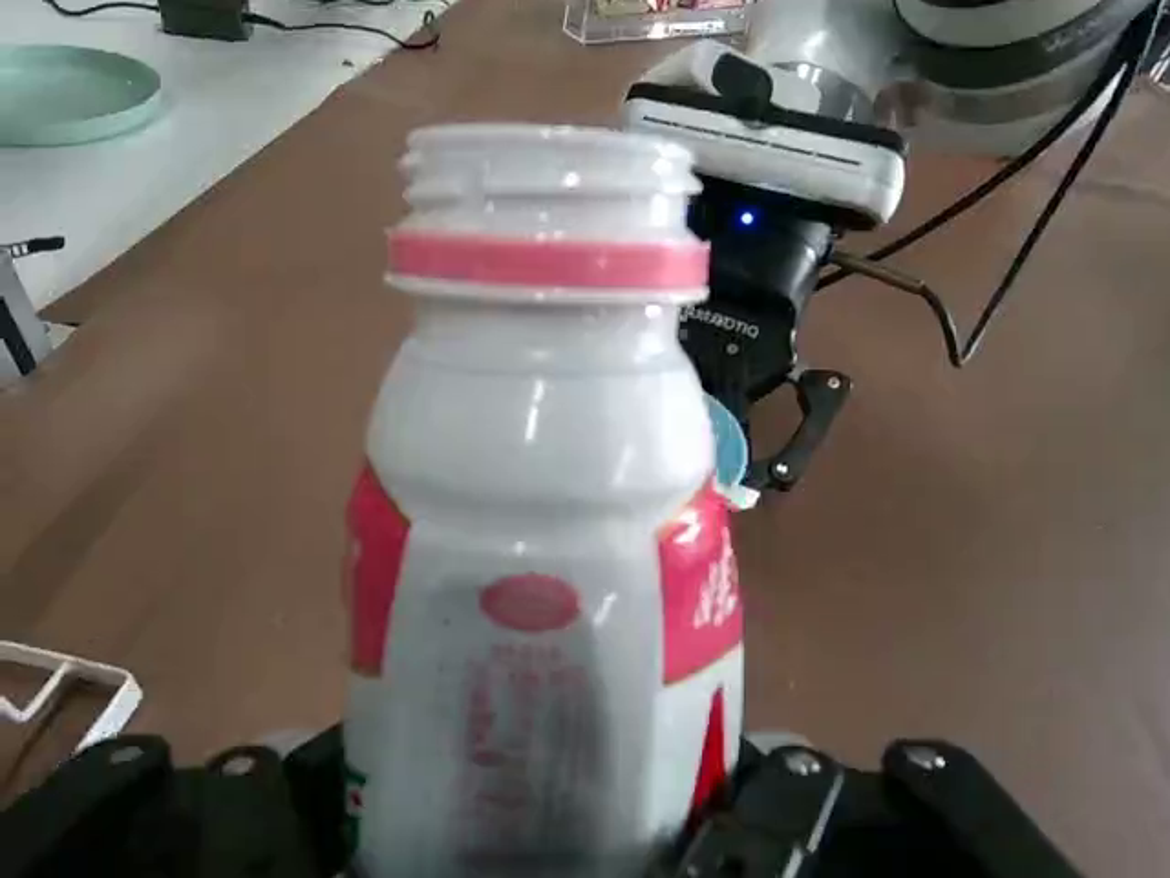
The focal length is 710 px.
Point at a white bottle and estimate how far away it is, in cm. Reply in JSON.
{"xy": [542, 717], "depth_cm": 8.2}
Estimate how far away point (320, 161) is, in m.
0.59
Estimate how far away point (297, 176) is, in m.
0.57
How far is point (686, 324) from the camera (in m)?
0.36
